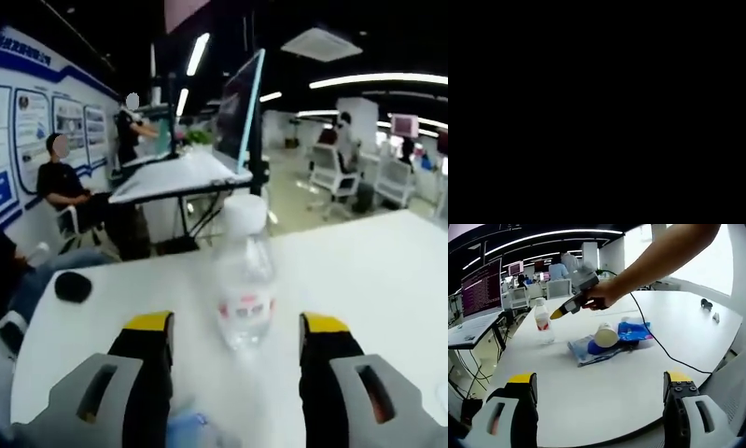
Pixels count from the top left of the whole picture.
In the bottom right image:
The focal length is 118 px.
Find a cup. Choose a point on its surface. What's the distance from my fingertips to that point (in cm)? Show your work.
Where the fingertips would meet: at (594, 370), depth ≈ 12.4 cm
Cup: at (606, 336), depth ≈ 37.2 cm
Ahead = object depth - fingertip depth = 37.2 - 12.4 = 24.8 cm
Right of the fingertips ≈ 3.4 cm
Down from the fingertips ≈ -1.6 cm
Straight-line distance = √(ahead² + right² + down²) = √(24.8² + 3.4² + (-1.6)²) = 25.1 cm
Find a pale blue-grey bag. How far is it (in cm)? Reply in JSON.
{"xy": [585, 353], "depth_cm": 36.9}
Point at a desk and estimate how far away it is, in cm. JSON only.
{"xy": [629, 382], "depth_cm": 26.5}
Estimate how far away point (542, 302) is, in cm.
37.5
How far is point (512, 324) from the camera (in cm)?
240.5
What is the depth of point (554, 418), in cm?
17.8
